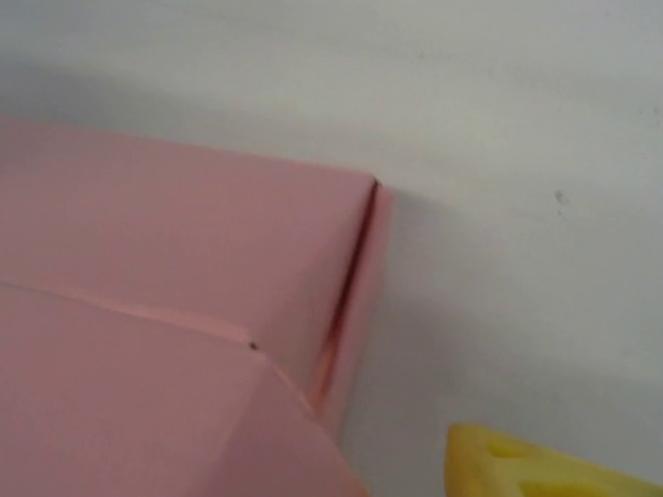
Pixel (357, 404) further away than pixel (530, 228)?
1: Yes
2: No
2

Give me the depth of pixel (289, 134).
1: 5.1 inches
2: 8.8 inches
2

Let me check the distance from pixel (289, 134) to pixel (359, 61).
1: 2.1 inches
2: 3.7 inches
1

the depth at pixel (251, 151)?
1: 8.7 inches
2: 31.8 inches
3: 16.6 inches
1

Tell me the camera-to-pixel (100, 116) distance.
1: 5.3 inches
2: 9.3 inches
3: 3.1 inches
2

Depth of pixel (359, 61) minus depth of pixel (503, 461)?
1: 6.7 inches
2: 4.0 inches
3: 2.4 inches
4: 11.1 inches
1

